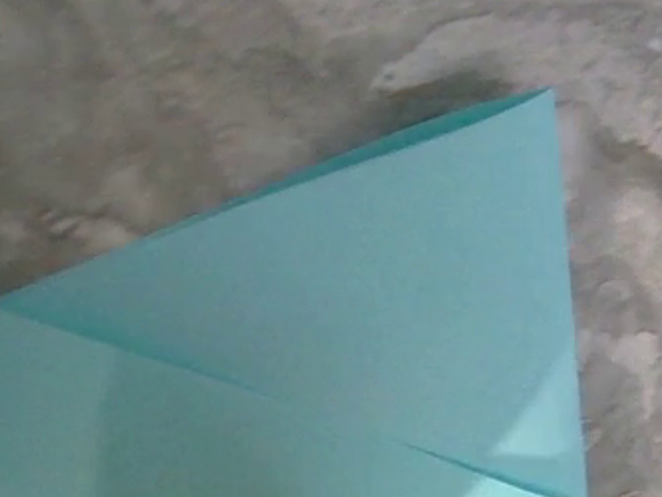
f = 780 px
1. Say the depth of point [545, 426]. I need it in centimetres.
10.9 centimetres.
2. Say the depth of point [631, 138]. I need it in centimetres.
11.7 centimetres.
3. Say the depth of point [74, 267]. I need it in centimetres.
6.9 centimetres.
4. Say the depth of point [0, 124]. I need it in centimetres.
6.4 centimetres.
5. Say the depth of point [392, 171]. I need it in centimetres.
8.7 centimetres.
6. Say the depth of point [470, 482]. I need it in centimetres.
10.1 centimetres.
